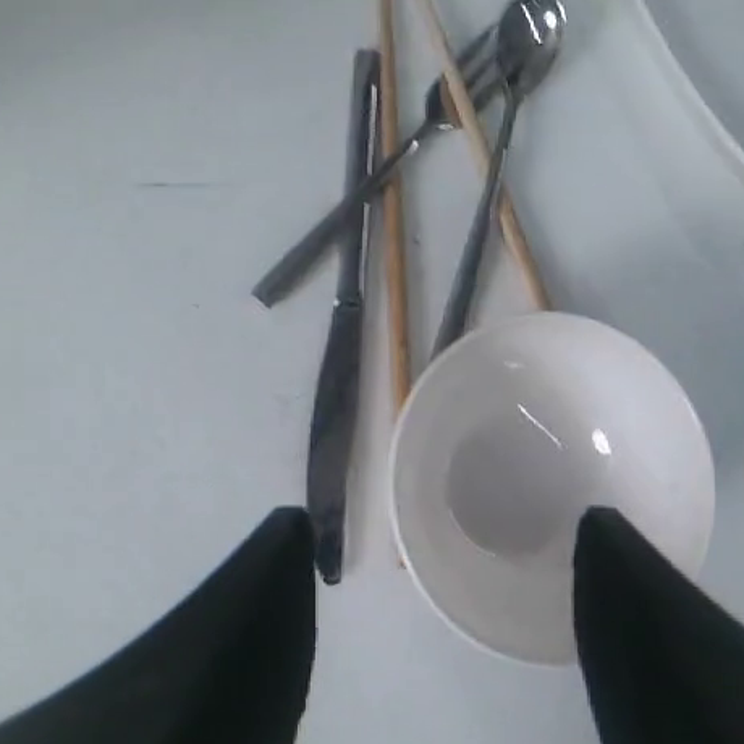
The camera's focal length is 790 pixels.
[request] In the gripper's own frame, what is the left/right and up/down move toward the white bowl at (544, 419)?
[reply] 38 mm right, 54 mm down
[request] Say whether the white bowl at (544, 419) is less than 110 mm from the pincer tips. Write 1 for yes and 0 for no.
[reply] 0
